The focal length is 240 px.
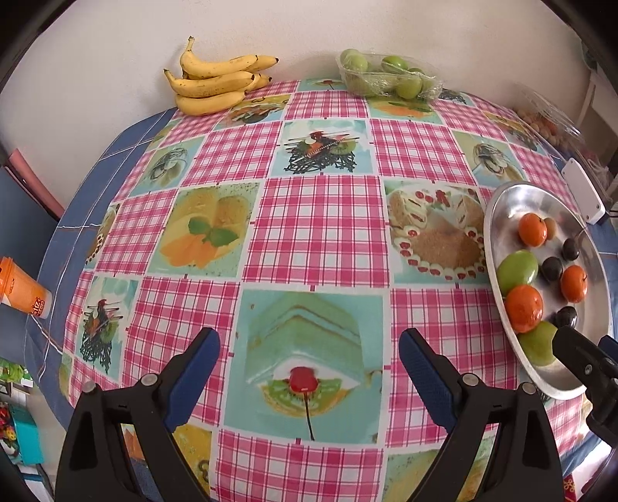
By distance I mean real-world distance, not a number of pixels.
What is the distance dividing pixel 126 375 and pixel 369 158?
353mm

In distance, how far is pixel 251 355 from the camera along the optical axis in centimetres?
16.9

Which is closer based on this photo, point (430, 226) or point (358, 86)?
point (430, 226)

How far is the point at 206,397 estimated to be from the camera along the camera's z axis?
155mm

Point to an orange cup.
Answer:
(21, 290)

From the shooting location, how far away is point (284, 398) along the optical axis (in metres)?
0.151

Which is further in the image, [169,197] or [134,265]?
[169,197]

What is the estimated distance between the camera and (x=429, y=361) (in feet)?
0.259

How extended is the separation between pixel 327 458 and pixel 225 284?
16.5cm

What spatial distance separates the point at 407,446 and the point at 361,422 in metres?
0.042

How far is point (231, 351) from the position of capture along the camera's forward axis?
17.1 cm

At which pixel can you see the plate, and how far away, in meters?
[498, 201], 0.168 meters

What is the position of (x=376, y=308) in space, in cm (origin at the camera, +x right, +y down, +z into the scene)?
(5.2, 3.3, 17.4)

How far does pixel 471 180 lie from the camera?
219 millimetres

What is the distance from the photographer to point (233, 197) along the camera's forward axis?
0.803 feet

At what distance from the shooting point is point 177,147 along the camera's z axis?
321 millimetres

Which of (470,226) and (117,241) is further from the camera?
(117,241)

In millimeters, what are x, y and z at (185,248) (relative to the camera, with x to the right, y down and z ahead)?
(-128, -17, 224)

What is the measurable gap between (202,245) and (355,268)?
15.0 centimetres
